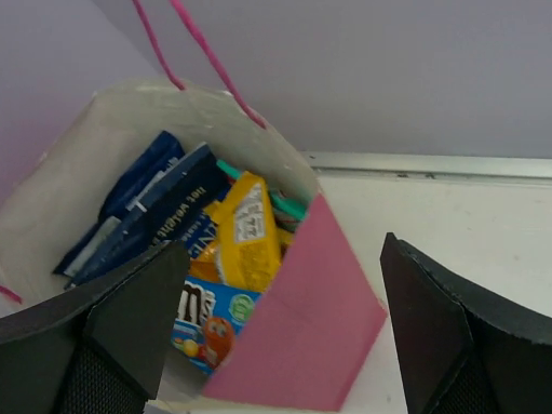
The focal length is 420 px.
### The point at (500, 312) and the point at (539, 101): which one is nearer to the camera? Reply in plain English.
The point at (500, 312), it seems.

### Estimate the distance from the camera to the point at (328, 146). I need it in millimetres. A rough figure will do. Reply in plain English.
I'd say 507 mm.

### Judging by depth only, is the point at (290, 190) nearer to the viewer than the point at (357, 189)?
yes

### In this picture, how far from the camera is the point at (367, 159) in millimetres? A rough figure will do. Reply in plain English.
That's 493 mm.

### I need the actual distance from the point at (500, 312) to the point at (290, 190), not the on-screen one. I need it in millimetres. A rough figure will do. Reply in plain English.
Best guess: 227 mm.

### In this picture, how far from the camera is the point at (142, 360) in millimetres? A rough figure will do. Reply in plain English.
Its depth is about 120 mm.

